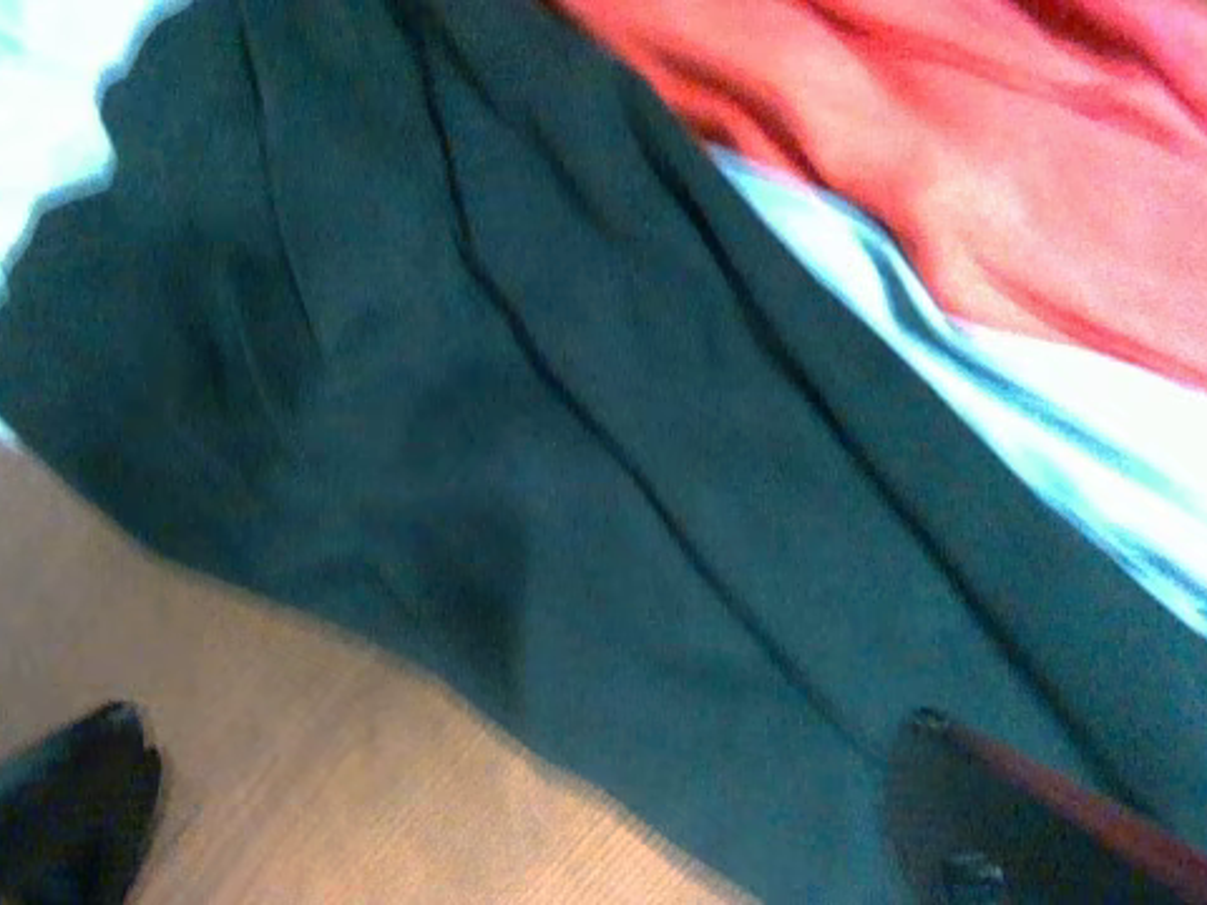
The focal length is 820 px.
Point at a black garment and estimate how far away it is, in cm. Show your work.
Pixel: (428, 355)
Edges: (563, 765), (830, 301)
Size in pixels = sqrt((830 - 563)**2 + (765 - 301)**2) = 535 px
True size ~ 13.9 cm
Depth = focal length * true size / size in pixels = 820 * 13.9 / 535 = 21.3 cm
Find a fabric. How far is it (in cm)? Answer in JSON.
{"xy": [1074, 142], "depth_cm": 17.8}
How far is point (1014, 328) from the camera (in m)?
0.175
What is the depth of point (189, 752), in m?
0.280
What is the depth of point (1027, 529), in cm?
17.4
